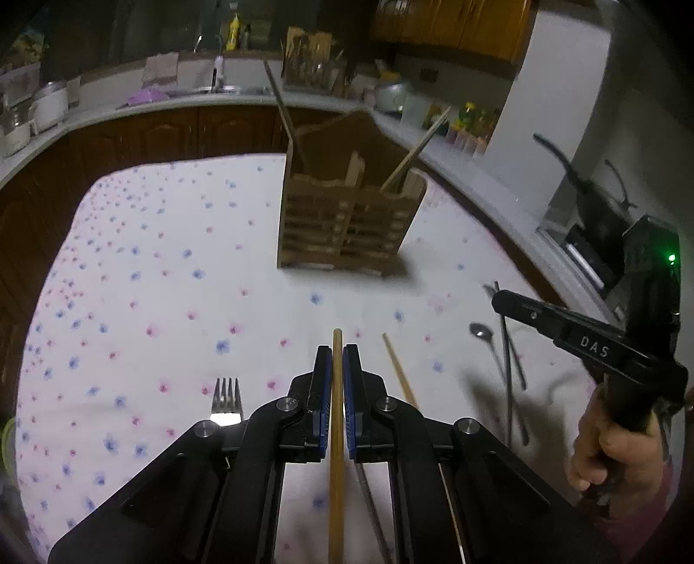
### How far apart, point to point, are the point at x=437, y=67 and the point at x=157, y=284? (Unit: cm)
178.5 cm

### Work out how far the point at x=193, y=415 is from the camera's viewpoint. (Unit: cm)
17.5 cm

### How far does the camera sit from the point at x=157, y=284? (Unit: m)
0.250 m

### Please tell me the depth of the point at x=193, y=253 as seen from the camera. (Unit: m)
0.293 m

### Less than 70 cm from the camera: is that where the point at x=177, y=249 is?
yep

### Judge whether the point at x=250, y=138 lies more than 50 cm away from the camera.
yep

